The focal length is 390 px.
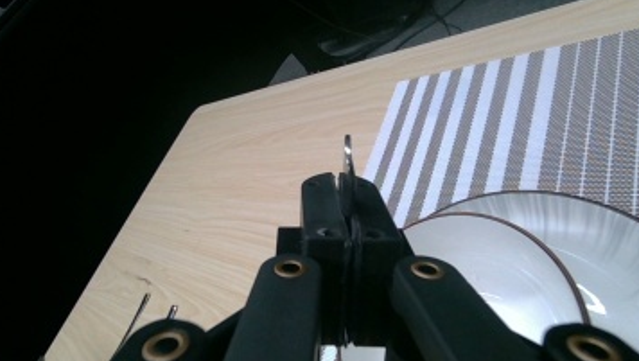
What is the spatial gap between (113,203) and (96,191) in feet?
0.21

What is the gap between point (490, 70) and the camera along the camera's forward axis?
0.35 metres

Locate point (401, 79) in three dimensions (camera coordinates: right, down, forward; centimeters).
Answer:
(8.7, -10.8, 42.3)

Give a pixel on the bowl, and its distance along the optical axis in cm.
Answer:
[498,284], 21.7 cm

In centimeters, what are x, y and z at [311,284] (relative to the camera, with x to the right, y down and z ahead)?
(-0.1, 1.8, 6.6)

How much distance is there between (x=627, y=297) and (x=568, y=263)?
0.03 m

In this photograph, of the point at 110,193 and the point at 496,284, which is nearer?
the point at 496,284

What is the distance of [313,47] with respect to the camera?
1.70 metres

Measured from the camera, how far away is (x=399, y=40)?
1.64m

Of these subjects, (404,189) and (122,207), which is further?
(122,207)

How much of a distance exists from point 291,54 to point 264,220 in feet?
4.55

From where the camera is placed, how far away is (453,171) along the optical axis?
31.8cm

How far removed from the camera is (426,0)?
1626mm

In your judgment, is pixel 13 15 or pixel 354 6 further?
pixel 354 6

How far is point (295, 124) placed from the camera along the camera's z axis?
506 mm

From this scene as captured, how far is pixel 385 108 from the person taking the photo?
413 millimetres

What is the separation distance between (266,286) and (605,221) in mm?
214

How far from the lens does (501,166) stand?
295 mm
